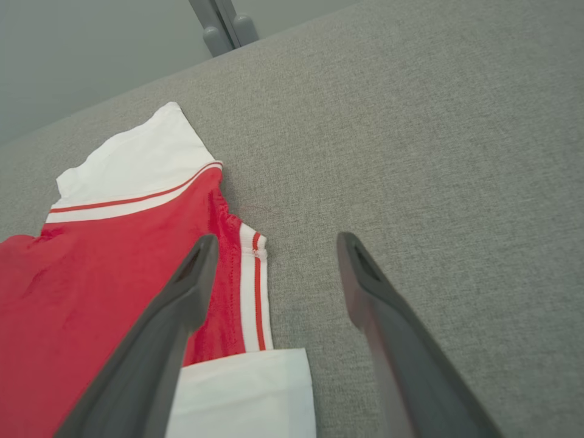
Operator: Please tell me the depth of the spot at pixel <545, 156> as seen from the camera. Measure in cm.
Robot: 17.6 cm
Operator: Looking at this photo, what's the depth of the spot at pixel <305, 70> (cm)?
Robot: 26.1 cm
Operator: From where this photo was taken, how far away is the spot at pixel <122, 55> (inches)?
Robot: 24.7 in
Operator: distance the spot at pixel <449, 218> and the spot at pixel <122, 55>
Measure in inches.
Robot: 29.4 in
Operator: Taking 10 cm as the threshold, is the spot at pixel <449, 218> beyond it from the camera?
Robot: yes
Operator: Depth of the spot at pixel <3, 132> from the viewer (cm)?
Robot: 74.4 cm
